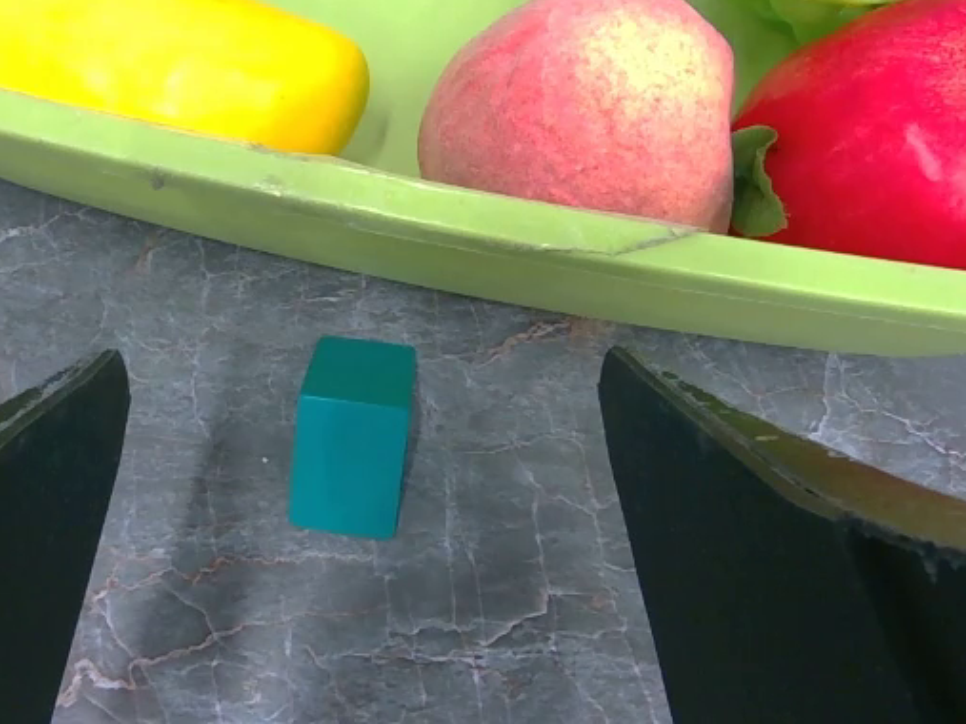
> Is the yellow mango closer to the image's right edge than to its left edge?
No
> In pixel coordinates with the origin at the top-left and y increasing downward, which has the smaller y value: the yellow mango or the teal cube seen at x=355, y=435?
The yellow mango
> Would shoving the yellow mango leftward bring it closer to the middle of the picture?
No
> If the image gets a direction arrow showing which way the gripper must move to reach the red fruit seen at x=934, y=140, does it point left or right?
Right
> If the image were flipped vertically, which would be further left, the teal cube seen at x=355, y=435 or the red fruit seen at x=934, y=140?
The teal cube
